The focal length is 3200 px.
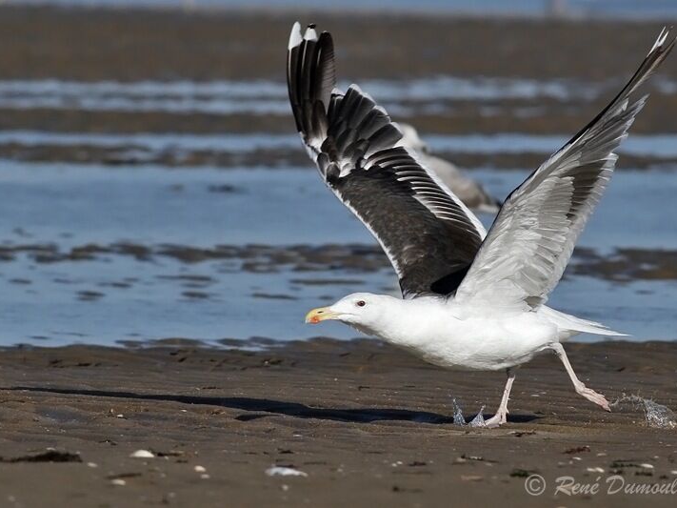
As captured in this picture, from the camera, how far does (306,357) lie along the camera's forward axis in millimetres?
22234

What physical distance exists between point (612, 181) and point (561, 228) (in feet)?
74.5

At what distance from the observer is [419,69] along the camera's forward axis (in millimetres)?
70504

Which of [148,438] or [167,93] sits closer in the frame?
[148,438]

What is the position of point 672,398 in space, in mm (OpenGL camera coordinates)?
(2035, -881, -19489)

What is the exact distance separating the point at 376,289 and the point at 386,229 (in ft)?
24.8

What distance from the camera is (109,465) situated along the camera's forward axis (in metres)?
14.1

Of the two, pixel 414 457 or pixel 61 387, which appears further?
pixel 61 387

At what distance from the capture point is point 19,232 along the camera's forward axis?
31.9 meters

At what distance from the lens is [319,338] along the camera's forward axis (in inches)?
924

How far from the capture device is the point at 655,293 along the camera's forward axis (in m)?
27.0

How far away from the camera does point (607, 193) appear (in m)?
38.0

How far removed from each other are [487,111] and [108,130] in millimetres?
8363

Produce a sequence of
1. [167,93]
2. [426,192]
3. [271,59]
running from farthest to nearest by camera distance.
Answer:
[271,59] → [167,93] → [426,192]

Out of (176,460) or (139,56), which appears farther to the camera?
(139,56)

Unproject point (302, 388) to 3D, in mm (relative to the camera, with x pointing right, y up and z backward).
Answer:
(-226, -838, -19984)

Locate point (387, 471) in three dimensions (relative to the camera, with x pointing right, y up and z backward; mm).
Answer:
(217, -968, -14274)

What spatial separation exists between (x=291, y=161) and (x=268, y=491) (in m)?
30.4

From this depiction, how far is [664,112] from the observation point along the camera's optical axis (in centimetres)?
5470

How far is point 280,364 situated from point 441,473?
7.57m

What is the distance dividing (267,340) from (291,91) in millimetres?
2427

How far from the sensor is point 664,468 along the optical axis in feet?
48.5

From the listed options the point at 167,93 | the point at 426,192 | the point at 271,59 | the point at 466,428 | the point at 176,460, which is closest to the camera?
the point at 176,460
